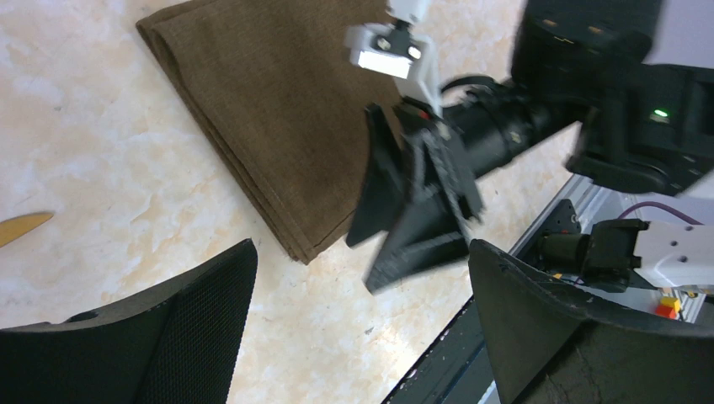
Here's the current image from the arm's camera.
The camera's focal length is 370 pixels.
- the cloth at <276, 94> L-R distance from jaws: 0.08 m left
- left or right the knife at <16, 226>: left
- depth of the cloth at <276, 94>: 0.34 m
